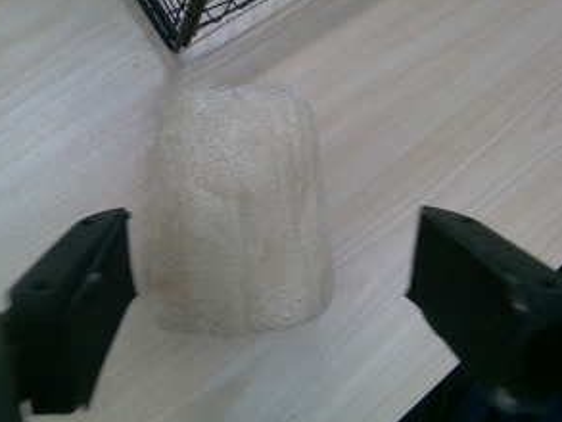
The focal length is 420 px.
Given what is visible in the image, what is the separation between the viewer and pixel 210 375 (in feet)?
0.600

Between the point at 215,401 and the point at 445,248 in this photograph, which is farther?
the point at 215,401

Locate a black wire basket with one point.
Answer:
(190, 6)

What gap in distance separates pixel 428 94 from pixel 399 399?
15.6 cm

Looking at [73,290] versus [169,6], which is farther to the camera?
[169,6]

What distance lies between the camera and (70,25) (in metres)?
0.159

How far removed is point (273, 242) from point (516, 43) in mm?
203

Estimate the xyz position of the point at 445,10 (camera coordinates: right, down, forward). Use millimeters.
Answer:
(85, -104, 226)

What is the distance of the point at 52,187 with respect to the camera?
6.19 inches

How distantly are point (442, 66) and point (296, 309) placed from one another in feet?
0.535

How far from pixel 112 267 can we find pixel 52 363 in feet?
0.079

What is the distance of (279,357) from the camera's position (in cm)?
19.5

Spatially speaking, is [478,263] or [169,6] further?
[169,6]

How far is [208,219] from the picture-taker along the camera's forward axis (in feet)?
0.413

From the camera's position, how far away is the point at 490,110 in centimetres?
23.8

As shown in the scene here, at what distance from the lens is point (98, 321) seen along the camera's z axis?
7.6cm

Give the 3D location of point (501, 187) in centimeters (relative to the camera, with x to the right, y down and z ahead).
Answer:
(11.9, -1.3, 24.1)

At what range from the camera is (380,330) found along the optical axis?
8.44 inches
